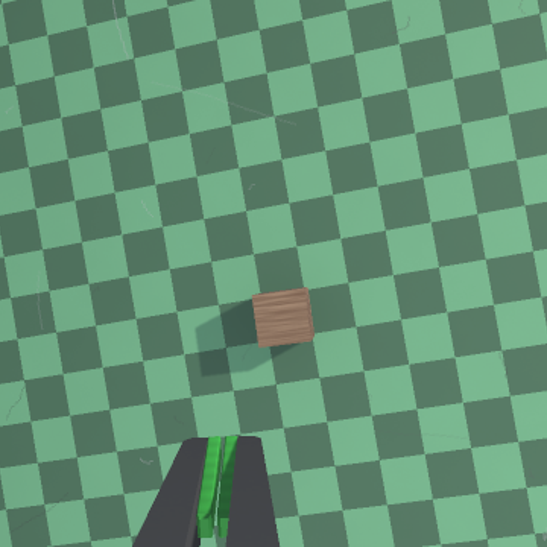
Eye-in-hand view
Q: Need the left-right offset of the block wrt the fingertips. Use inches.
A: 0.6 inches right.
Q: What's the sideways correction so the jaws line up with the spot at pixel [297, 546]?
A) 0.8 inches right B) 0.8 inches left
A: A) 0.8 inches right
Q: How distant is the spot at pixel [249, 245] from the gripper fingertips?
A) 3.6 inches B) 6.6 inches
A: B) 6.6 inches
Q: From what the wrist cam shows, up or down to be dead-on the spot at pixel [297, 546]?
A) up B) down
A: B) down
Q: Project the fingertip-to-block vector onto the approach axis: how long is it?
A) 5.3 inches B) 8.1 inches
A: A) 5.3 inches
